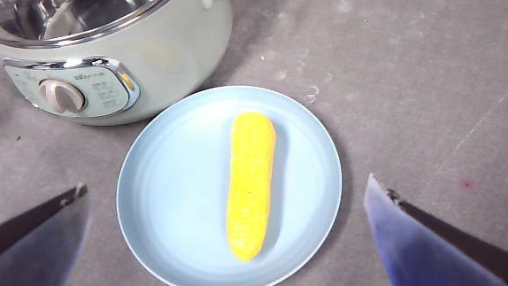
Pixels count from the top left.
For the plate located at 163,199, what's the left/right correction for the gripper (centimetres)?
left: 6.3cm
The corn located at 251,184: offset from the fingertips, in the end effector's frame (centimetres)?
right: 1.7cm, down: 9.7cm, forward: 17.0cm
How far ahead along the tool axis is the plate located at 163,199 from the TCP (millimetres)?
202mm
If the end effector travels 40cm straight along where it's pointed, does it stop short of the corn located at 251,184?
nope
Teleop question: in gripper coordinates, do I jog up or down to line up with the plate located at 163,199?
down
